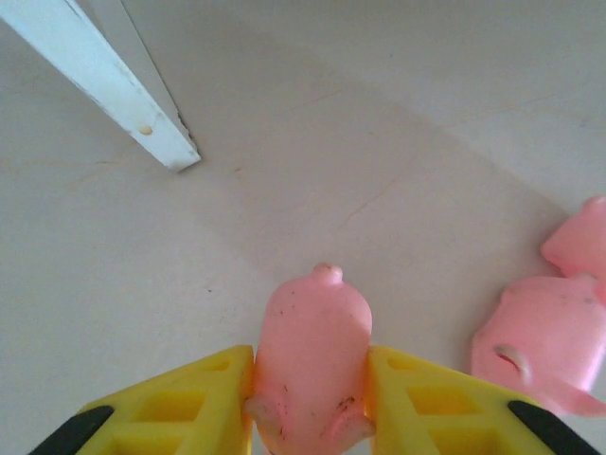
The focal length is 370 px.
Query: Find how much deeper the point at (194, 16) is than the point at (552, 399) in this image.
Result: 53 millimetres
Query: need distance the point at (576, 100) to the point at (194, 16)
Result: 157 millimetres
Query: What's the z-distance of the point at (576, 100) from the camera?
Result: 144 millimetres
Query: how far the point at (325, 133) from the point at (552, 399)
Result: 111 millimetres
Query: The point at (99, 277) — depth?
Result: 134 millimetres
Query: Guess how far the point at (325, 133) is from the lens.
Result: 143 millimetres
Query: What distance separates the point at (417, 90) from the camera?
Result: 146 millimetres
